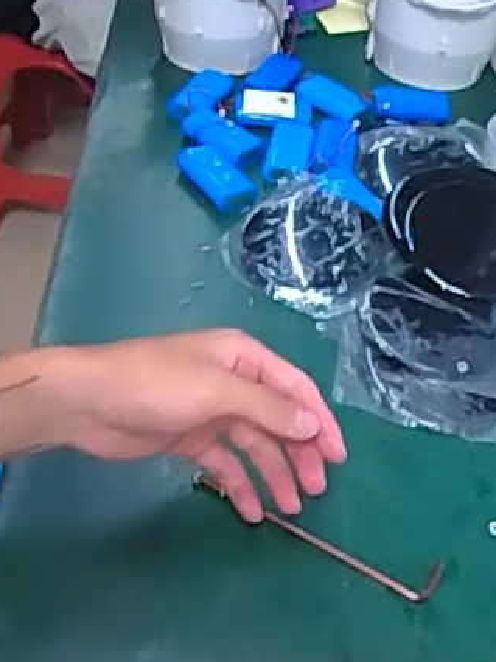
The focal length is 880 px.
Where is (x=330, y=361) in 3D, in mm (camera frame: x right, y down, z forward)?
(53, 18, 574)

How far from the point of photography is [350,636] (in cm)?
44.8

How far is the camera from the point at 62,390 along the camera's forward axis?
42.6 cm

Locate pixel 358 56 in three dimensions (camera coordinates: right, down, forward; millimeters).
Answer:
(116, -289, 900)

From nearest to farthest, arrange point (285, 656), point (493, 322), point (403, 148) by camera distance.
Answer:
point (285, 656), point (493, 322), point (403, 148)

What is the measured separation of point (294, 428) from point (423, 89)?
0.508 meters

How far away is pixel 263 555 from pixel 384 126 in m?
0.426

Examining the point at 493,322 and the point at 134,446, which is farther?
the point at 493,322

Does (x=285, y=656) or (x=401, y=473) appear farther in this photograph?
(x=401, y=473)

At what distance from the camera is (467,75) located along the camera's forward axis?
2.768 ft

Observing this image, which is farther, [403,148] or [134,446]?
[403,148]

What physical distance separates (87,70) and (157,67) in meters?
0.649

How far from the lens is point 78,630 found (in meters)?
0.451

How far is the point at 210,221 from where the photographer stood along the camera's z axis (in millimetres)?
664

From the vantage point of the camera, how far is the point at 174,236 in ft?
2.135

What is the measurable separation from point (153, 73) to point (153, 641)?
1.845 ft

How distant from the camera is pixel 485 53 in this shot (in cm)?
83.4

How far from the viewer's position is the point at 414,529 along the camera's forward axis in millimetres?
498

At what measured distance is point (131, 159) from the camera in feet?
2.375

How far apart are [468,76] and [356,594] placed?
0.564 metres

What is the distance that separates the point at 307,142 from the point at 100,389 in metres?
0.381

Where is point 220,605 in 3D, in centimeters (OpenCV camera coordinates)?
(-1.3, 13.4, 46.1)

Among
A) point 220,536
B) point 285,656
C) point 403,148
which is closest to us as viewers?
point 285,656
